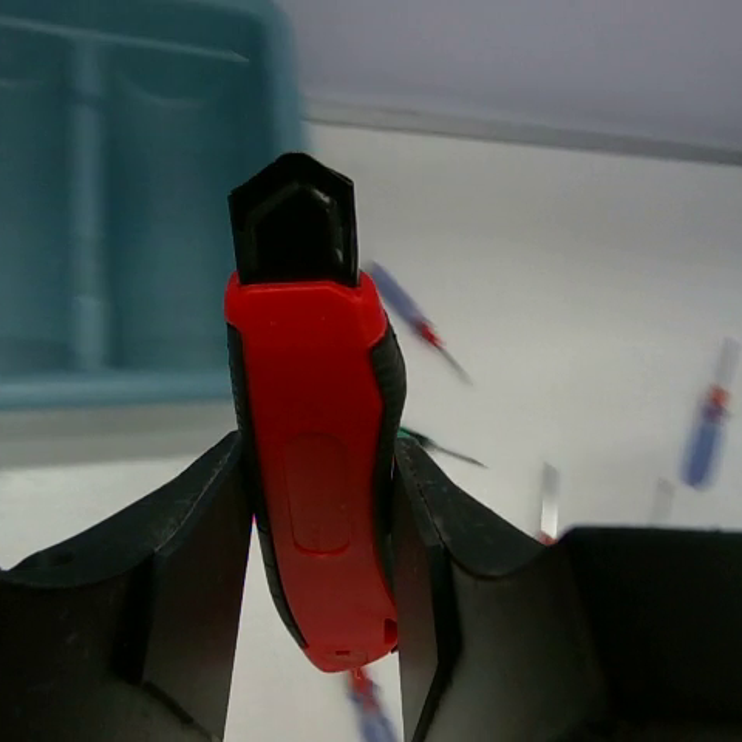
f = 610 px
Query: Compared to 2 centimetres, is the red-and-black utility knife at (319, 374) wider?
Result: Yes
